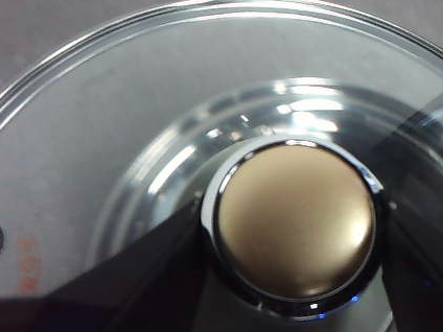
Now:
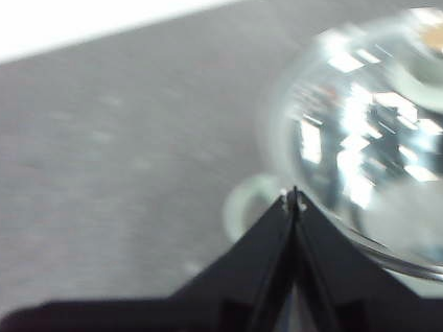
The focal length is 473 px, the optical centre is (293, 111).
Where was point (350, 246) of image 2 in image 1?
on the gripper
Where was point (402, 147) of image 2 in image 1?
hidden
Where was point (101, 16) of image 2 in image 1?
out of view
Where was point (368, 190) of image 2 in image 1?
hidden
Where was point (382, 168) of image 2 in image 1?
hidden
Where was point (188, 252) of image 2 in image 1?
out of view
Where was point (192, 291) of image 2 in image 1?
on the gripper
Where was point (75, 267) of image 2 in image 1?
out of view
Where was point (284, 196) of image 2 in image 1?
on the gripper
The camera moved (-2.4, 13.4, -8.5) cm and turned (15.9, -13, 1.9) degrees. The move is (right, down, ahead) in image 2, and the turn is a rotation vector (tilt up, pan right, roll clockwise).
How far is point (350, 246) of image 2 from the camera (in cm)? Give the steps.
Match in image 1: it moves with the camera, so can't triangulate
Depth ≈ 9.7 cm
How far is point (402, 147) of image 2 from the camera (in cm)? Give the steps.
Match in image 1: hidden, so can't triangulate
Depth ≈ 42.3 cm
